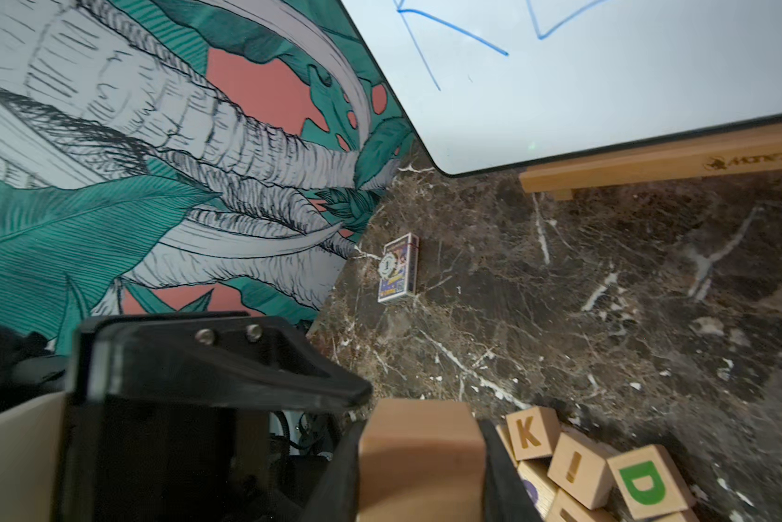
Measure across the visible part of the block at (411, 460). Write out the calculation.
True span ≈ 3.0 cm
Endpoints: (358, 459), (486, 463)
Span in pixels = sqrt((486 - 358)^2 + (463 - 459)^2) = 128 px
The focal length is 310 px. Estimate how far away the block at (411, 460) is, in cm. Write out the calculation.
Distance from the camera = focal length * true span / span in pixels = 310 * 3.0 / 128 = 7.3 cm
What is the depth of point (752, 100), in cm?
18.0
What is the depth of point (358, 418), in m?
0.421
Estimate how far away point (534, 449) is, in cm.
22.8
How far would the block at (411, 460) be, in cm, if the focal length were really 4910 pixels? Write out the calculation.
Distance from the camera = focal length * true span / span in pixels = 4910 * 3.0 / 128 = 115.1 cm
